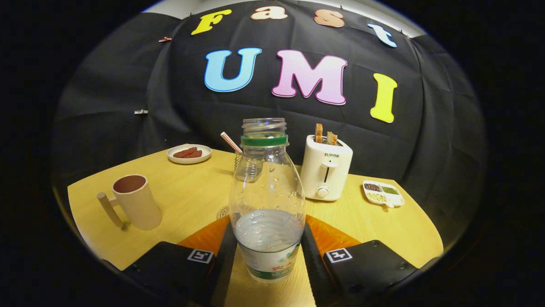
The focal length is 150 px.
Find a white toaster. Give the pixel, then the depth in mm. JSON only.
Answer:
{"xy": [325, 173], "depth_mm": 368}

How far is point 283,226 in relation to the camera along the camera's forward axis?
94 millimetres

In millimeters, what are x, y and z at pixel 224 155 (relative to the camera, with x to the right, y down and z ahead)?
(-238, 10, 717)

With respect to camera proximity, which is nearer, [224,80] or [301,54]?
[301,54]

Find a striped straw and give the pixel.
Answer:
[231,142]

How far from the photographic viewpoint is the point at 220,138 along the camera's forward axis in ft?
2.62

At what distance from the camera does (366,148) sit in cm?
65.1

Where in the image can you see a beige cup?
[137,204]

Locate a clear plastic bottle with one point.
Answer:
(267,187)

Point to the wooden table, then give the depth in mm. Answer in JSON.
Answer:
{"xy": [189, 191], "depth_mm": 366}

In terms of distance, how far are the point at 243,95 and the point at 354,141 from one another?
0.60 meters

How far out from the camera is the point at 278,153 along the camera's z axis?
0.10m

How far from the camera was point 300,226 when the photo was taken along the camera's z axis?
10.0 centimetres

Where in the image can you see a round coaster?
[223,212]

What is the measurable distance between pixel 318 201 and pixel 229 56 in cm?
89.5

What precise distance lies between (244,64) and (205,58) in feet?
1.00

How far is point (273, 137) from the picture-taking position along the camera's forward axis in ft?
0.31

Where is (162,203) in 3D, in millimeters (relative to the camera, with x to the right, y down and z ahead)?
(-280, 143, 287)

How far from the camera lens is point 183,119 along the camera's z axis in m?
0.86

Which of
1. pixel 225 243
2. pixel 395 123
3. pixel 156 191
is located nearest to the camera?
pixel 225 243

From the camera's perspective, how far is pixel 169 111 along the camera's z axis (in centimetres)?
87.7

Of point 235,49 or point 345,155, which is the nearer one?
point 345,155

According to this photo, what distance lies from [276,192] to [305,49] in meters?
0.81
